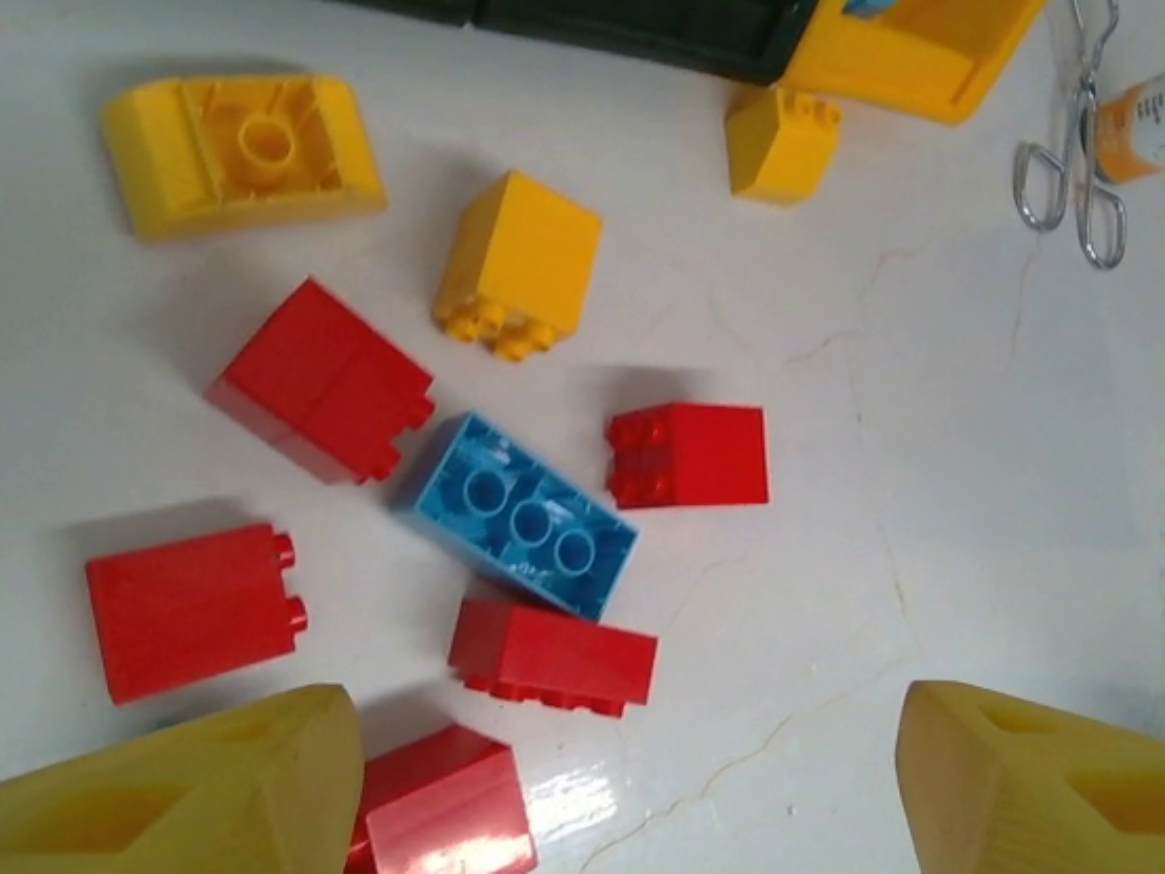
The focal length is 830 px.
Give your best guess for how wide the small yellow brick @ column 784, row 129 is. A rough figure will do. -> Approx. 4 centimeters
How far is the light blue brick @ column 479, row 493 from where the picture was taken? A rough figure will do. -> Approx. 23 centimeters
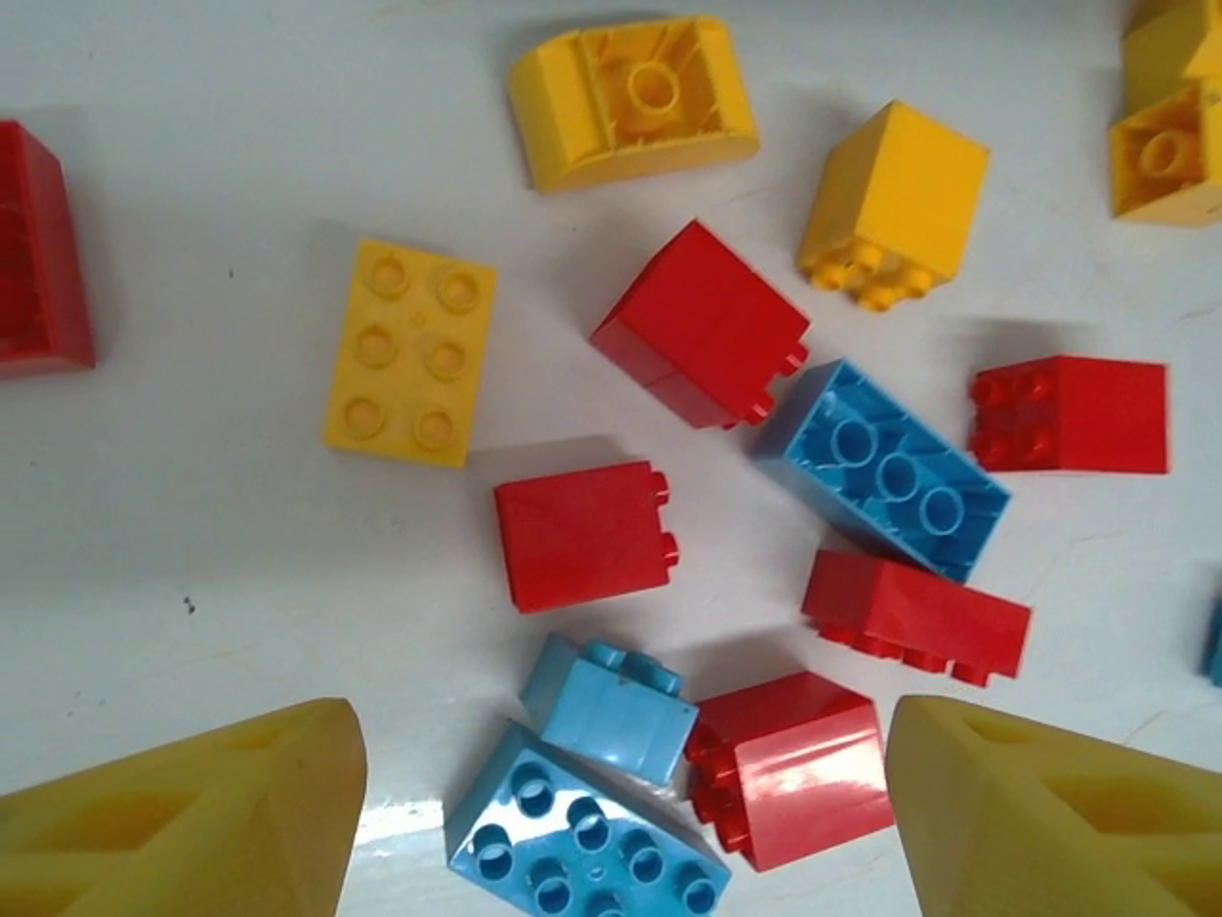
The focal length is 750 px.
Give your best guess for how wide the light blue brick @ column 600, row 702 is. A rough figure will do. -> Approx. 4 centimeters
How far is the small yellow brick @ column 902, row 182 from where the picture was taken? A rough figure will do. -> Approx. 19 centimeters
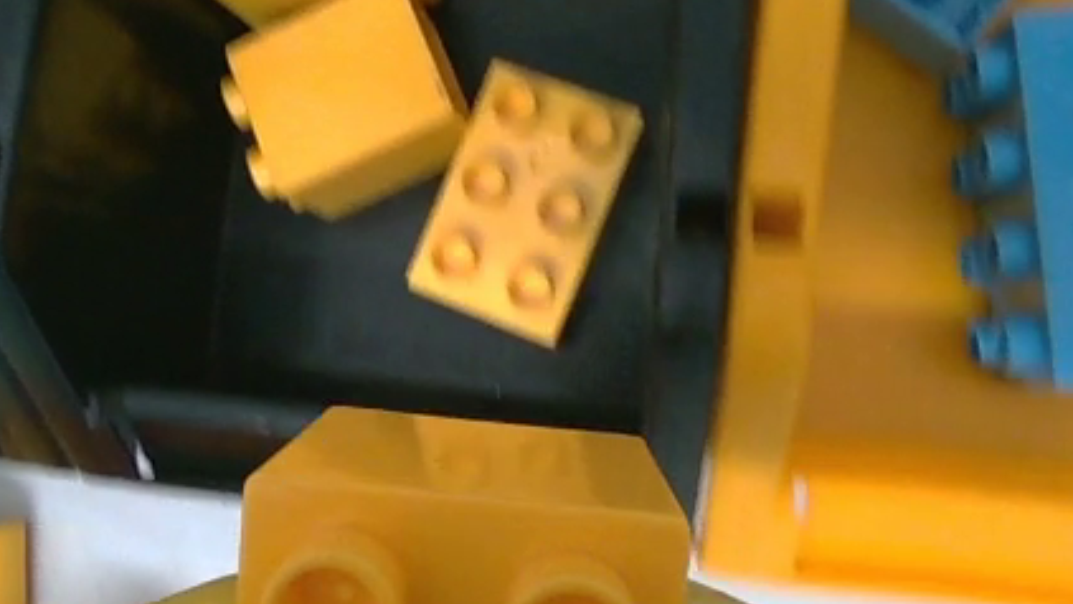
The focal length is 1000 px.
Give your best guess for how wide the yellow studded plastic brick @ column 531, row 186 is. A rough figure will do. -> Approx. 3 centimeters
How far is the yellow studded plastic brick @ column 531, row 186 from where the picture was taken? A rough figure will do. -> Approx. 20 centimeters
